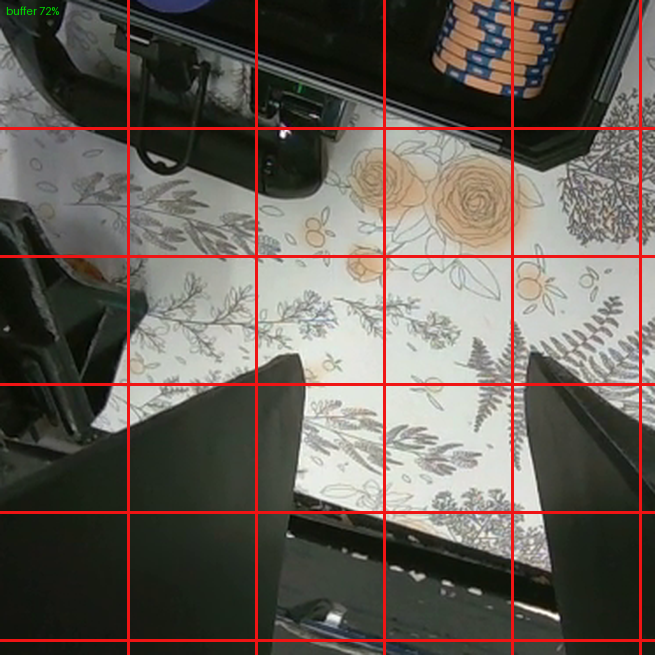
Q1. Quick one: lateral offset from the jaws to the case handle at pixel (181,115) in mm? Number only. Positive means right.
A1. -94

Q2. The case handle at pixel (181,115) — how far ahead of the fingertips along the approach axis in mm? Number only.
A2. 153

